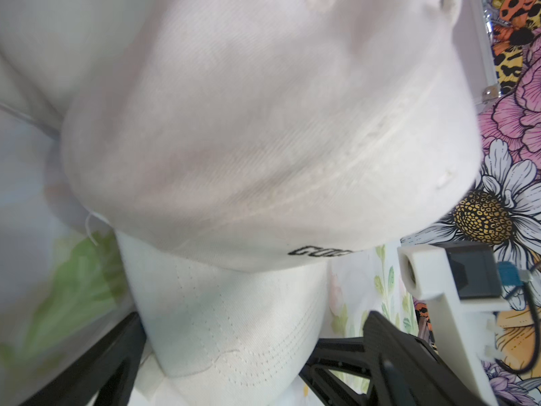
Question: Depth estimate for pixel [15, 369], please.
Answer: 7.5 centimetres.

Question: How far from the camera would you say pixel [421, 186] is?
Answer: 6.3 centimetres.

Question: With pixel [124, 389] as zero, what's the depth of pixel [485, 189]?
Answer: 37.3 centimetres.

Question: Tell me the distance between the camera and pixel [442, 360].
Answer: 16.9 centimetres.

Question: what is distance of pixel [524, 71] to the camera
Answer: 39.6 centimetres.

Question: I'm wondering how far pixel [499, 213] is from pixel [421, 186].
Answer: 54.6 centimetres.

